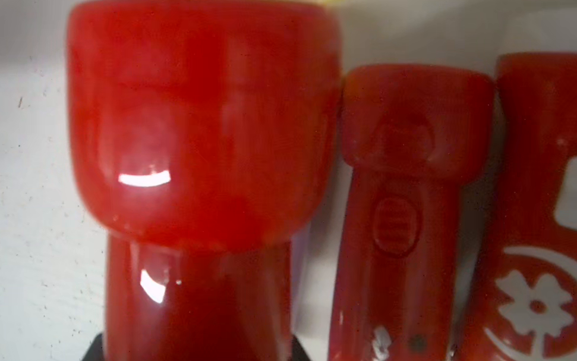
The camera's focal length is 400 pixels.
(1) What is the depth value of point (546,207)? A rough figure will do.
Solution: I'd say 0.13 m.
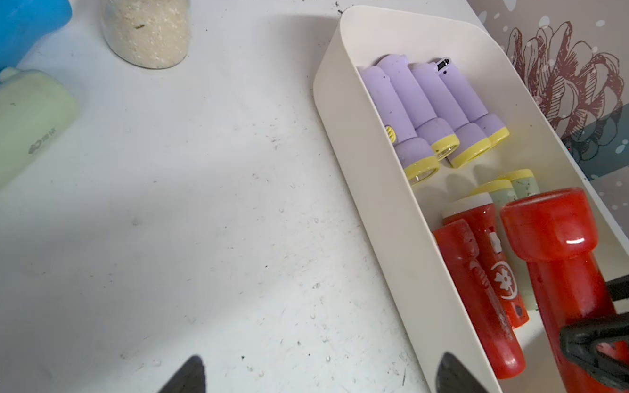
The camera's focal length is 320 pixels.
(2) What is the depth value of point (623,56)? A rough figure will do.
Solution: I'd say 0.50 m.
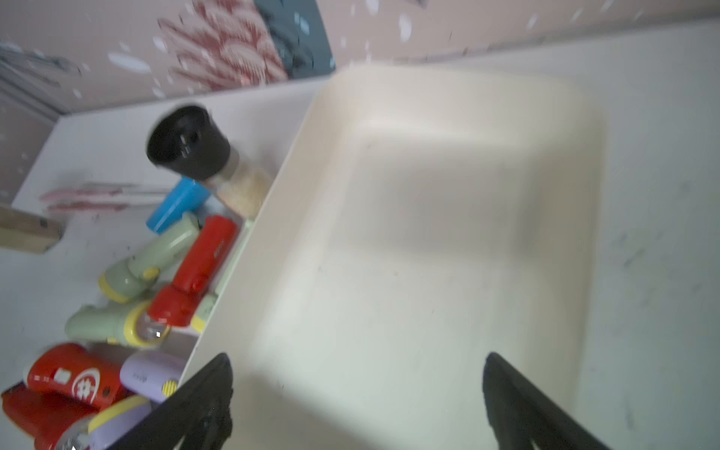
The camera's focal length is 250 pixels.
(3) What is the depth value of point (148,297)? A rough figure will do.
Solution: I'd say 0.32 m.
